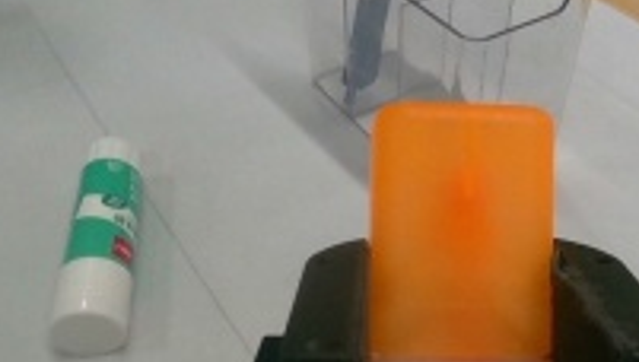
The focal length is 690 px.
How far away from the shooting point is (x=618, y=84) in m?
0.361

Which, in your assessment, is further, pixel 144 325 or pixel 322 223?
pixel 322 223

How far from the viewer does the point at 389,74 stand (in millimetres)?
297

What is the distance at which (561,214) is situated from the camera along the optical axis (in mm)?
293

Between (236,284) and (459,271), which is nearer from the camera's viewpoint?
(459,271)

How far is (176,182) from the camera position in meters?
0.322

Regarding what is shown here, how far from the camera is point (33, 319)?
27.0 cm

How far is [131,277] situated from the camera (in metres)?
0.264

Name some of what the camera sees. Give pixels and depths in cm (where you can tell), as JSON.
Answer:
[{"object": "organizer", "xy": [446, 14]}, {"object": "orange highlighter", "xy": [459, 293], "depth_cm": 9.2}, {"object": "glue stick", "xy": [100, 249], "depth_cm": 26.1}]

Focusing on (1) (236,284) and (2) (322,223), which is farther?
(2) (322,223)

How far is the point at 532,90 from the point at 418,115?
187mm

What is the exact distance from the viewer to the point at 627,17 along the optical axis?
0.413 metres

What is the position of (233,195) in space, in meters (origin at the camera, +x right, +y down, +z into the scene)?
(-0.037, 0.007, 0.314)

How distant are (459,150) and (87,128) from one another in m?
0.294

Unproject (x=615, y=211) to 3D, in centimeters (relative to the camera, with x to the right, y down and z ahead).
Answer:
(13.0, 1.3, 29.2)

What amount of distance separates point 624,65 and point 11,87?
0.328 meters

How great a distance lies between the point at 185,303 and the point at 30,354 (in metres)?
0.057

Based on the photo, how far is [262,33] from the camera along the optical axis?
1.363 feet
